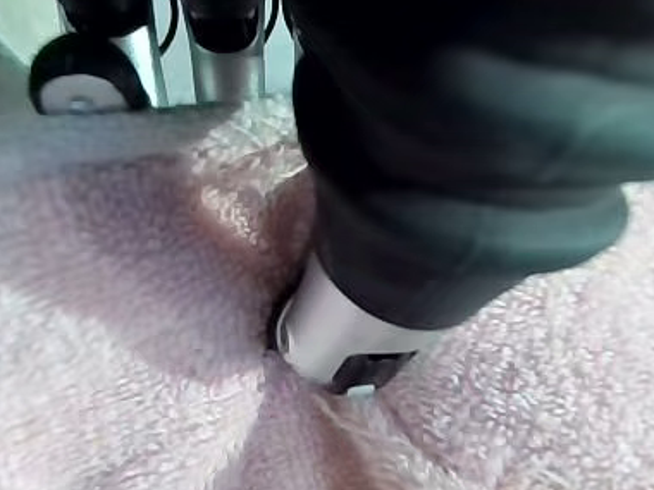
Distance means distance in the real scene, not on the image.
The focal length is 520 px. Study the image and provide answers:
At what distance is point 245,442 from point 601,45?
84 mm

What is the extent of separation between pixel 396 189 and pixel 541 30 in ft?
0.092

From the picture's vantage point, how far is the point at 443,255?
0.264ft

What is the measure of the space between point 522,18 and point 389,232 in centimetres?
3.5

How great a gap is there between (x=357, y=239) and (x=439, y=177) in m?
0.020

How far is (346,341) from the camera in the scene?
85mm

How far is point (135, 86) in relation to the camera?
0.130 m

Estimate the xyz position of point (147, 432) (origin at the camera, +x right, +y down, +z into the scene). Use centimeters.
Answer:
(-3.3, 3.4, 9.6)

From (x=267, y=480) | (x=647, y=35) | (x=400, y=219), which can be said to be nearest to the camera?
(x=647, y=35)

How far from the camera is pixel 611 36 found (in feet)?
0.178

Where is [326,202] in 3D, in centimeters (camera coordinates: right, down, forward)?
(-0.1, -0.7, 8.7)

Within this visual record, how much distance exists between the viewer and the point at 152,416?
0.097 m

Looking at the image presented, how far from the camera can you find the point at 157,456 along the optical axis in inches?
3.76

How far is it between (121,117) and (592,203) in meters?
0.116

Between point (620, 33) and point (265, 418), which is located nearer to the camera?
point (620, 33)

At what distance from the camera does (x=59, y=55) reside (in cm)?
12.6

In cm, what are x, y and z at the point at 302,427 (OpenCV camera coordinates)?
(-0.5, 3.4, 9.9)

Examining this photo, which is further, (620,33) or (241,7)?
(241,7)

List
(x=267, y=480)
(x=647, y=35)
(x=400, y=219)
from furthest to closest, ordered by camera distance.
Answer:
(x=267, y=480), (x=400, y=219), (x=647, y=35)

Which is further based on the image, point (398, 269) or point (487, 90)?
point (398, 269)

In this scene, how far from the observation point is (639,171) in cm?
6.8

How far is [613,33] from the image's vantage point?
0.054 m

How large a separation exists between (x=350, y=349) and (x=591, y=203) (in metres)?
0.041
